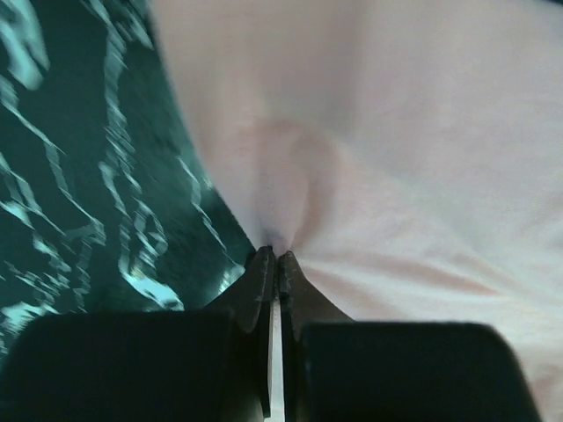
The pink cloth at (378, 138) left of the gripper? no
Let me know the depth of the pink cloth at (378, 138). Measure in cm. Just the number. 13.0
